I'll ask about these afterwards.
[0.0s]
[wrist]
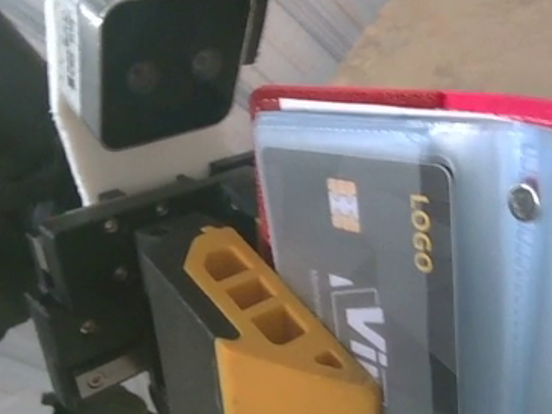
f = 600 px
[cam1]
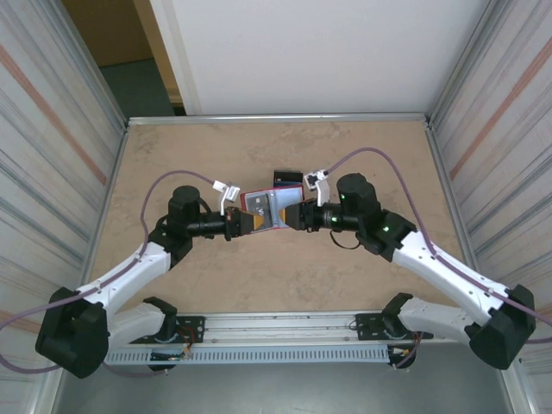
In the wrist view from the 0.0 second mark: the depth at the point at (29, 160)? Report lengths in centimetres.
Roughly 22 cm.
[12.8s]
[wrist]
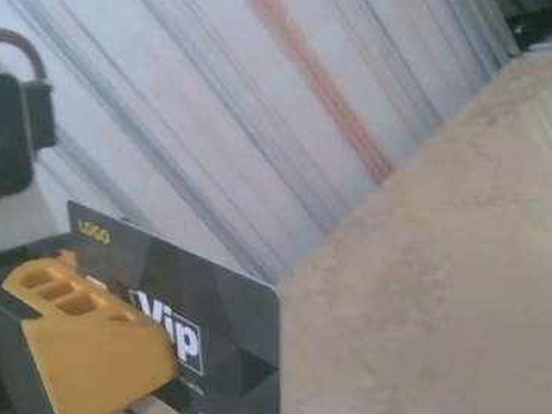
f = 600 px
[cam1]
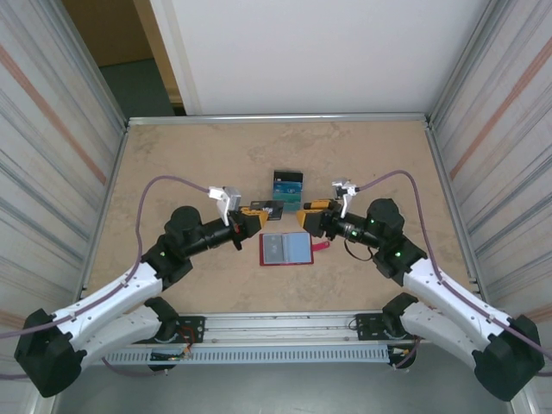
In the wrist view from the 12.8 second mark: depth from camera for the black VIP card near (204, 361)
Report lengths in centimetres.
It's about 15 cm away.
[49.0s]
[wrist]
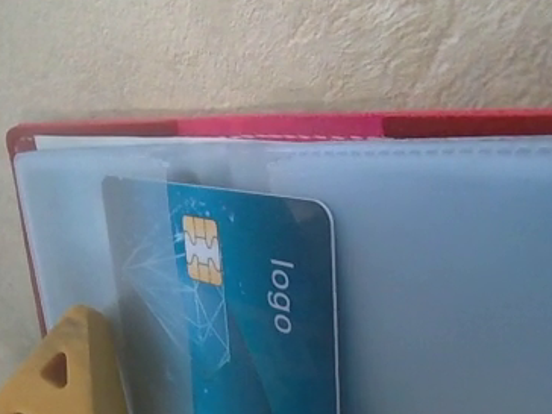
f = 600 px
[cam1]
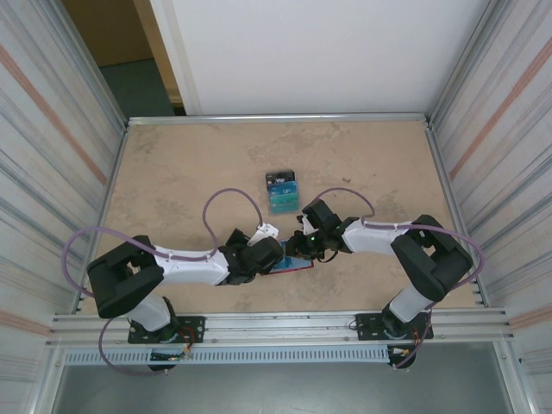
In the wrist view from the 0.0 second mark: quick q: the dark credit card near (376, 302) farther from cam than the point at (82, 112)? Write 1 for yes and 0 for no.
0
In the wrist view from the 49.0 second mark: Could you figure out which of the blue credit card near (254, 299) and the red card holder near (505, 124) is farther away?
The blue credit card sits farther back.
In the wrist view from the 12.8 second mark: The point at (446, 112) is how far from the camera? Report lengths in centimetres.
The point at (446, 112) sits about 88 cm away.
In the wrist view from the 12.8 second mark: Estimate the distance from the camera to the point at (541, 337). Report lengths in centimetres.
Depth: 42 cm.
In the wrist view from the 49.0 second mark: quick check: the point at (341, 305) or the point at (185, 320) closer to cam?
The point at (341, 305) is the nearer one.
